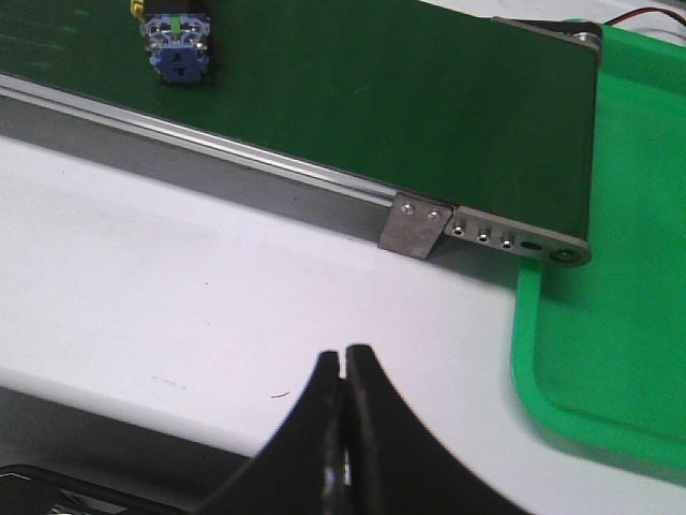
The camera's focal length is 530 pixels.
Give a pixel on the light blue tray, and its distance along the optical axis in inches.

I can't answer that: there isn't a light blue tray in the photo.

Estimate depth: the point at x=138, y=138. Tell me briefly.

Approximately 12.6 inches.

